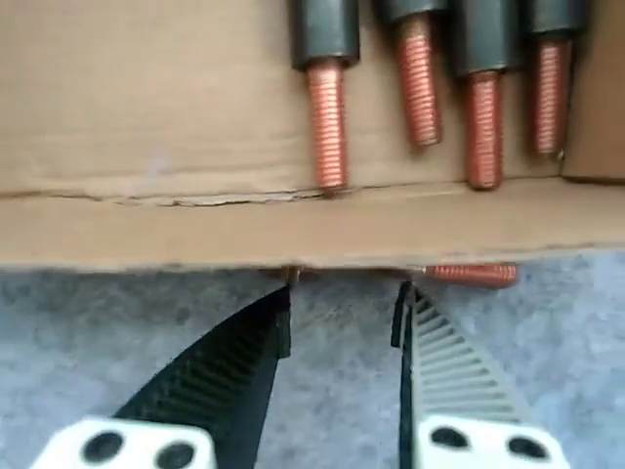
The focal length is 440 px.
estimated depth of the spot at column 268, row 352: 10.6 cm
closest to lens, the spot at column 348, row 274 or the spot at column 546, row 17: The spot at column 546, row 17
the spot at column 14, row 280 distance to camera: 12.2 cm
